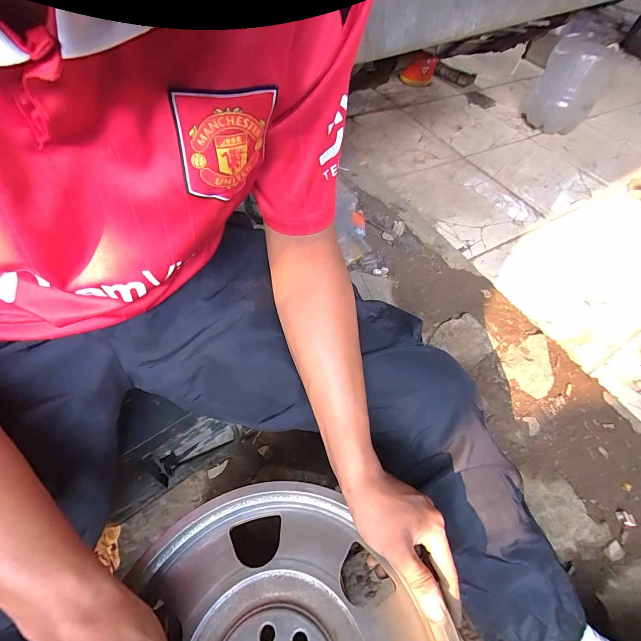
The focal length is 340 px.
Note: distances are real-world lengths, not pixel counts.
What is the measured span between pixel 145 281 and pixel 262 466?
0.455m

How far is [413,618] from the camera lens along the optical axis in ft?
1.017

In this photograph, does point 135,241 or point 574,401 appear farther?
point 574,401

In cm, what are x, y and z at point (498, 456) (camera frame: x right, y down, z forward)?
(21.7, 16.6, 41.6)

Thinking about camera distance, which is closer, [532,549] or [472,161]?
[532,549]

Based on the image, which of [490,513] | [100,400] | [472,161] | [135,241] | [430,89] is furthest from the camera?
[430,89]

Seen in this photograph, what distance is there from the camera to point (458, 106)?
4.791 feet

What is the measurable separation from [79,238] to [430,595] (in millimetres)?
398

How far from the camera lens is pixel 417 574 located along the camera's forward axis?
0.294 meters

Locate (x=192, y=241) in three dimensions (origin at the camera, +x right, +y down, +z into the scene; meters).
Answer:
(-0.107, -0.066, 0.286)

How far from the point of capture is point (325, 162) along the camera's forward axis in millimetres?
303

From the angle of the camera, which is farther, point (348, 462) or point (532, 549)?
point (532, 549)

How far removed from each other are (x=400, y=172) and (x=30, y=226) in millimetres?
1149

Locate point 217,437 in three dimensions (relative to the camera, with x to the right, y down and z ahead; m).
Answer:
(-0.185, 0.211, 0.614)

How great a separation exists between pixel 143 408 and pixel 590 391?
0.903 meters

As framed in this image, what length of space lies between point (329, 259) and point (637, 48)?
95.46 inches

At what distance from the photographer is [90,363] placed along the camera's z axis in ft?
1.126

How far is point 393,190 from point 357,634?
1.078m

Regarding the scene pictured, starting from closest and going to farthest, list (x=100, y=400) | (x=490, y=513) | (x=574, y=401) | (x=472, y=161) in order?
(x=100, y=400) < (x=490, y=513) < (x=574, y=401) < (x=472, y=161)

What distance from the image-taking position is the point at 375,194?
110.9cm

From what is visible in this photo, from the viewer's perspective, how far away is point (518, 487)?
472 millimetres

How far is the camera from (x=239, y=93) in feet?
0.713

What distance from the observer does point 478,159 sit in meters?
1.253
